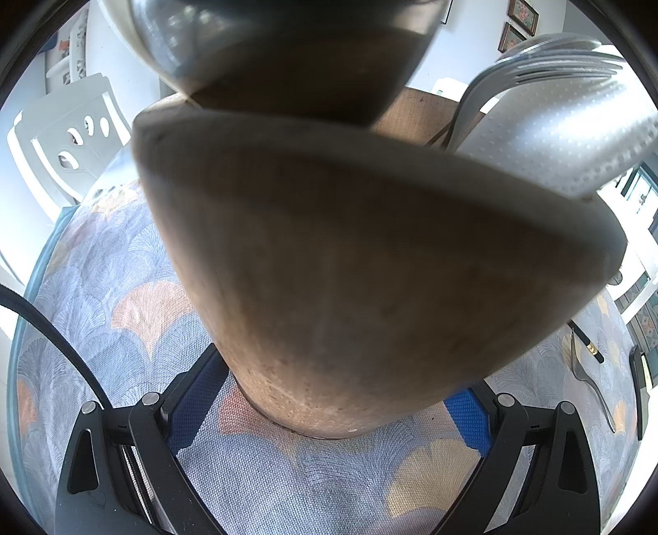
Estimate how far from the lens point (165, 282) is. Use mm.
138mm
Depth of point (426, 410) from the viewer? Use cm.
11.3cm
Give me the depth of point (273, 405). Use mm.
78mm
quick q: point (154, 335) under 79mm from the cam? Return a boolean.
false
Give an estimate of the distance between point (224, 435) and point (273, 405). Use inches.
1.7in
